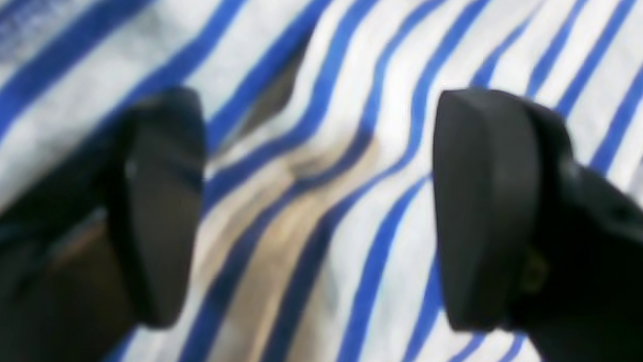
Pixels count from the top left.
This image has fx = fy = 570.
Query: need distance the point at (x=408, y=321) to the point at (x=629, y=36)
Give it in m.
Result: 0.109 meters
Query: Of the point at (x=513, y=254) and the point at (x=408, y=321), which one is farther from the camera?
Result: the point at (x=408, y=321)
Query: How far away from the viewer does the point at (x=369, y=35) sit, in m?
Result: 0.134 meters
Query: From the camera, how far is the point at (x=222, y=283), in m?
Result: 0.140 meters
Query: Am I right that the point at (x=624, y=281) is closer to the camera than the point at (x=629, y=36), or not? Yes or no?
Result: yes
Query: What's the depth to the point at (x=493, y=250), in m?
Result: 0.086 meters
